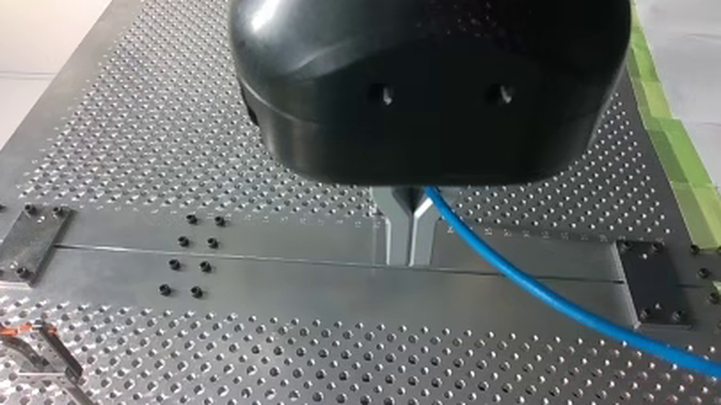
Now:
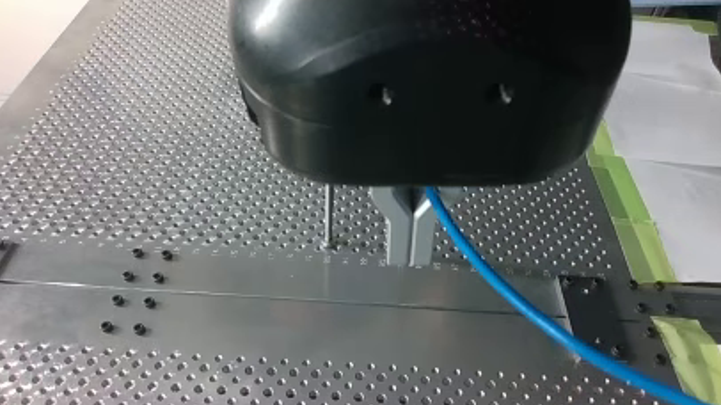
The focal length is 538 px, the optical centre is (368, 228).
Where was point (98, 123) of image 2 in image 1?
[146, 93]
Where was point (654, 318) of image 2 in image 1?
[717, 284]
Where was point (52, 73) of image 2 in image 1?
[100, 46]
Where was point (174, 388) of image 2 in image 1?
[232, 348]
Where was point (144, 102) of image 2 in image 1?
[190, 72]
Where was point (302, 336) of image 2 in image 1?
[355, 300]
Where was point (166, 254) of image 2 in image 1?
[218, 221]
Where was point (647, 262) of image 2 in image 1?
[708, 226]
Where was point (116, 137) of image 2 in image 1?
[164, 107]
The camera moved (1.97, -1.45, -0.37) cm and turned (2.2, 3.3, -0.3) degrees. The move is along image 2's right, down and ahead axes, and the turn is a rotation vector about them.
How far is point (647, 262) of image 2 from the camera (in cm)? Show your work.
In image 1: (708, 226)
Lens distortion: small
Corrected for the turn = (708, 226) rotated by (-2.2, -3.3, 0.3) degrees = (666, 248)
Disparity in x = 666 - 647 = 19 px
Pixels from centre = 666 - 368 = 298 px
Depth = (focal length * move right - pixels from centre * move ahead) / disparity = (538 * 1.97 - 298 * (-0.37)) / 19 = (1059.86 - (-110.26)) / 19 = 1170.12 / 19 = 61.6 cm
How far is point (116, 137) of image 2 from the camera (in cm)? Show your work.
In image 1: (164, 107)
Lens distortion: small
Corrected for the turn = (164, 107) rotated by (-2.2, -3.3, 0.3) degrees = (130, 125)
Disparity in x = 130 - 116 = 14 px
Pixels from centre = 130 - 368 = -238 px
Depth = (focal length * move right - pixels from centre * move ahead) / disparity = (538 * 1.97 - (-238) * (-0.37)) / 14 = (1059.86 - 88.06) / 14 = 971.8 / 14 = 69.4 cm
